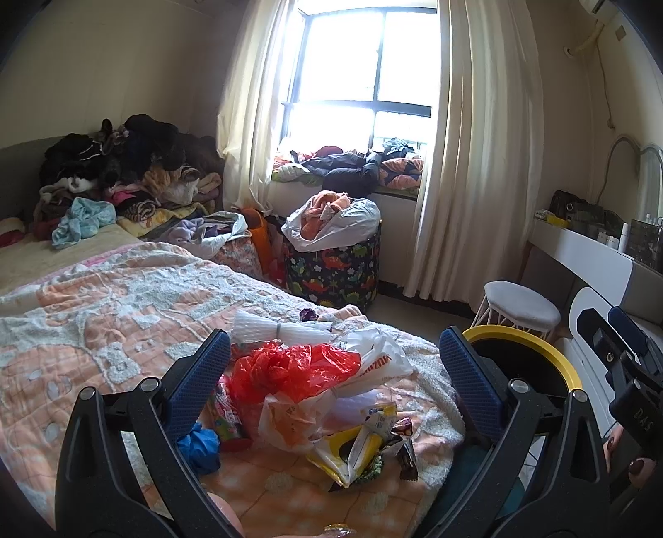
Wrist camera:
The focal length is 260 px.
The photo places pixel (453, 129) at a depth of 1.1 m.
From where the picture was taken, pixel (322, 68) is about 2.1 m away.
In camera coordinates, pixel (377, 202) has a depth of 1.5 m.
A string stretched from pixel (322, 68) to pixel (377, 202) would measure 1.8 m.
Looking through the camera, pixel (267, 130) is about 1.6 m away.
Seen from the camera, pixel (292, 263) lies at a depth of 1.4 m.
